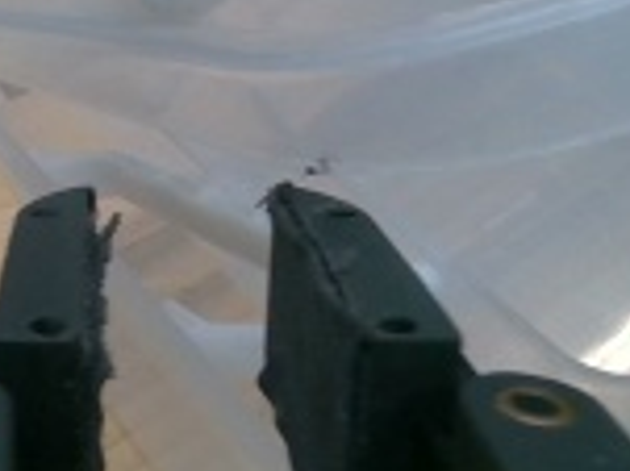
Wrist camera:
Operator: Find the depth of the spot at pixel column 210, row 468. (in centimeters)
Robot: 25.9 centimeters
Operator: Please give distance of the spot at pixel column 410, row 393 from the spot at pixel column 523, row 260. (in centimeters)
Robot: 24.0 centimeters
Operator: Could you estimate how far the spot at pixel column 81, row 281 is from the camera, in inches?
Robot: 3.3 inches
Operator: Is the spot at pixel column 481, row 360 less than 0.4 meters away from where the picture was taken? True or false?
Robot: true
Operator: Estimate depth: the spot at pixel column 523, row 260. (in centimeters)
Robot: 31.4 centimeters
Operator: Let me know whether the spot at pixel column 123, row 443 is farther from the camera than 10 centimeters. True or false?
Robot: true
